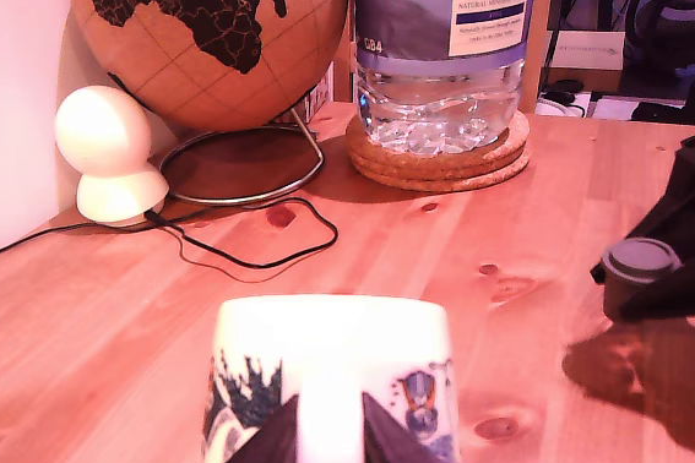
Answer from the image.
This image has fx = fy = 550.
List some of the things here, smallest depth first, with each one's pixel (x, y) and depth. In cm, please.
white round figurine: [103, 132], 47.4 cm
round cork coaster: [501, 159], 53.3 cm

